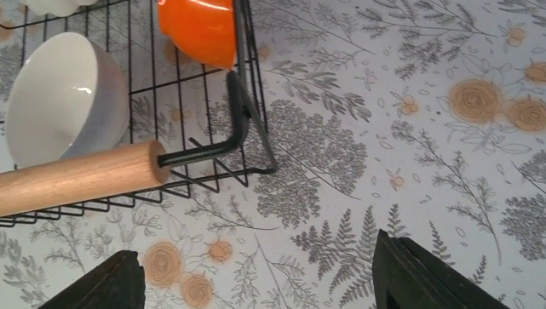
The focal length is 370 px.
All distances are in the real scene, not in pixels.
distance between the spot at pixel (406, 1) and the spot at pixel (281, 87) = 14.3 cm
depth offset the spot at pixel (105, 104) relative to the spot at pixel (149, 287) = -5.3 cm
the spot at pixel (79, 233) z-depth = 35.0 cm
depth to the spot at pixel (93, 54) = 28.9 cm
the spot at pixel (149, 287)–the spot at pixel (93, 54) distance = 20.9 cm
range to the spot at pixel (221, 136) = 34.6 cm
